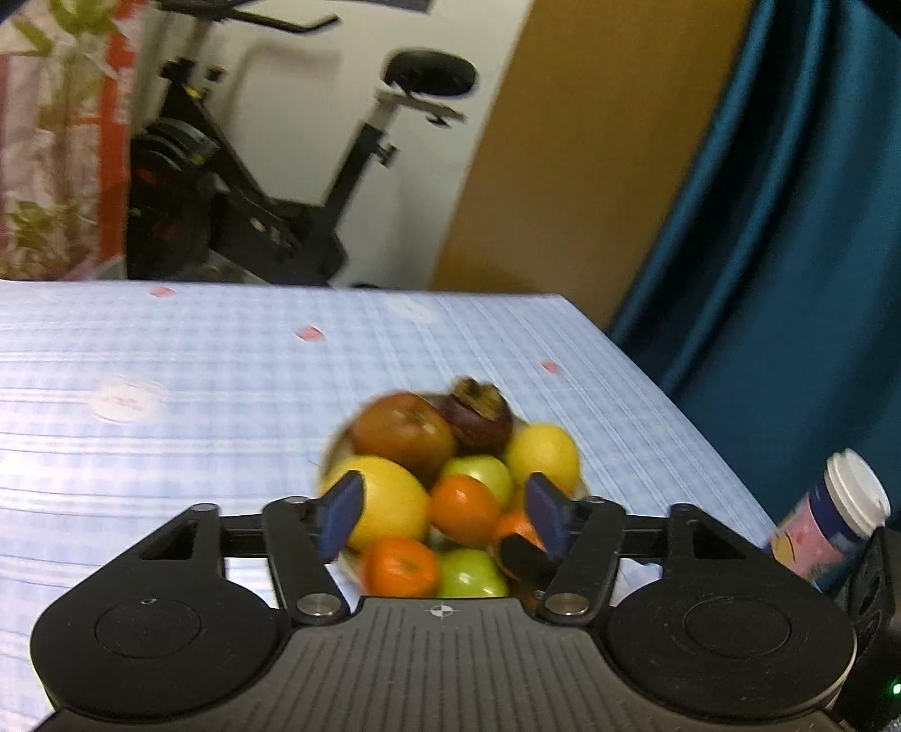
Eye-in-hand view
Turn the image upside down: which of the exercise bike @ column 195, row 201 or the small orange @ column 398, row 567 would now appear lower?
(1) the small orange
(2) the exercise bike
(2) the exercise bike
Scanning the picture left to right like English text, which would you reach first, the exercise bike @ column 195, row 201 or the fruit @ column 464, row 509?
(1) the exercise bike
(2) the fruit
(1) the exercise bike
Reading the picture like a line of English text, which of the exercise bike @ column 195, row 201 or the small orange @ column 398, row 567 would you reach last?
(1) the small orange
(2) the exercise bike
(1) the small orange
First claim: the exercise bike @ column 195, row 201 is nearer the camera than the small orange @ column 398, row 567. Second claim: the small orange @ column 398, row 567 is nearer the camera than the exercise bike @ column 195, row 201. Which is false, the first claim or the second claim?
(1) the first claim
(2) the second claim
(1) the first claim
